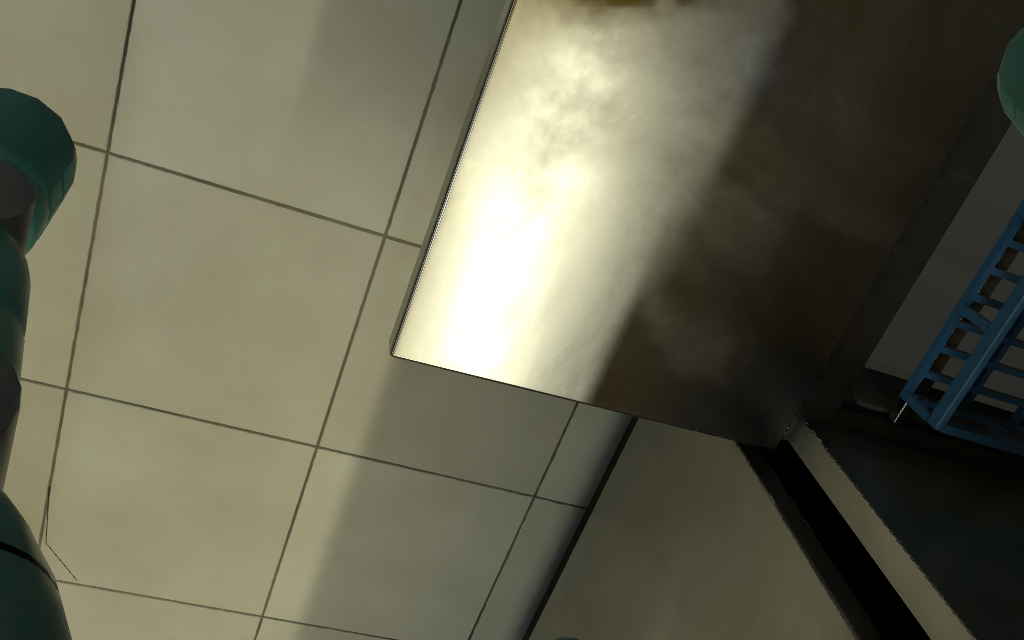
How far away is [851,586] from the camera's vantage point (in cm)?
66.3

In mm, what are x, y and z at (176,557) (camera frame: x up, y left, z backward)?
(-350, 495, -1225)

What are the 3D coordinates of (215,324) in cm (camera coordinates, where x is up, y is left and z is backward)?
(-0.6, 38.2, -106.9)

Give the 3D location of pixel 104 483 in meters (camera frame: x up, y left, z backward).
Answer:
(-0.227, 0.566, -1.155)

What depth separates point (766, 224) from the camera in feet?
2.161

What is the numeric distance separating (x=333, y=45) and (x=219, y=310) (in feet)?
1.200

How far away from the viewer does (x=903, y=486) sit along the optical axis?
28.91 inches

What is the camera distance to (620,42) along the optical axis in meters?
0.578

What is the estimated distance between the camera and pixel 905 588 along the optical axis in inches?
24.41

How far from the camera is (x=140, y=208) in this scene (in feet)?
3.257

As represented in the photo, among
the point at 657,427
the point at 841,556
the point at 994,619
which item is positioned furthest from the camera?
the point at 657,427

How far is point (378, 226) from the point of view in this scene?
103.6cm

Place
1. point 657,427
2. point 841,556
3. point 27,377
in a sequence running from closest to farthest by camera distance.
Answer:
point 841,556 → point 657,427 → point 27,377

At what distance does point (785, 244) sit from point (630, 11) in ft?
0.748

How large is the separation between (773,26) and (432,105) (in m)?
0.481

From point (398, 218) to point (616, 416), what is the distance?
430 mm

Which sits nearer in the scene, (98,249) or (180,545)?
(98,249)

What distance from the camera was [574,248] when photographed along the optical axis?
0.644 m

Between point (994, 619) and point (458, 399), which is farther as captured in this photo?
point (458, 399)

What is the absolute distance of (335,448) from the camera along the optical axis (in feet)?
3.849

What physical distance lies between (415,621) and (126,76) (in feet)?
2.959

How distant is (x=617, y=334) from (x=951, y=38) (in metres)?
0.331

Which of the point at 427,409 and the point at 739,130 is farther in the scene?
the point at 427,409
